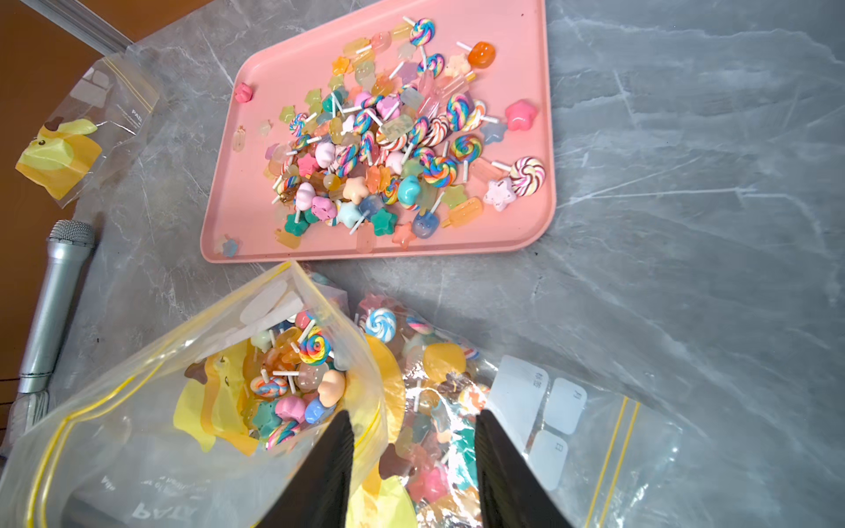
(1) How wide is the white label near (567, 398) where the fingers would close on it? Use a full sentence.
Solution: The white label near (567, 398) is approximately 2.0cm in width.
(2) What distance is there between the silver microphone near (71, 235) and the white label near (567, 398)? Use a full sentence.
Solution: The distance separating the silver microphone near (71, 235) and the white label near (567, 398) is roughly 66.6cm.
